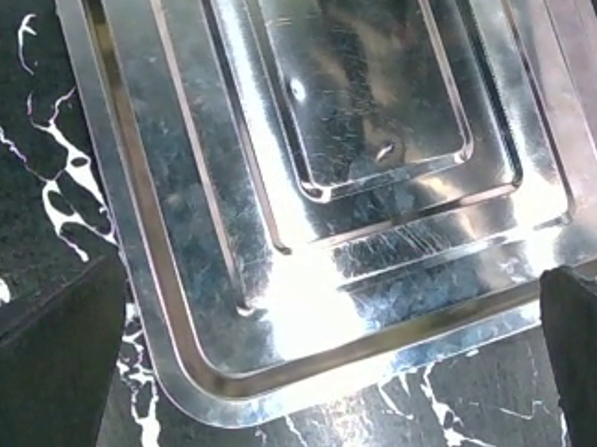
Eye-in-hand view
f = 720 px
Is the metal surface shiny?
Yes, the metal surface is shiny and reflects bright light.
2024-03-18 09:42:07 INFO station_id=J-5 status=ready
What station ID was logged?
J-5
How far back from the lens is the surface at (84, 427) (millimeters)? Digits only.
127
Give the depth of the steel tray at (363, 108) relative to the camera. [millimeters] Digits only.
346
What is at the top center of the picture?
It is a silver metal tray with stepped rectangular ridges.
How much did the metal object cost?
Can't tell from the photo.
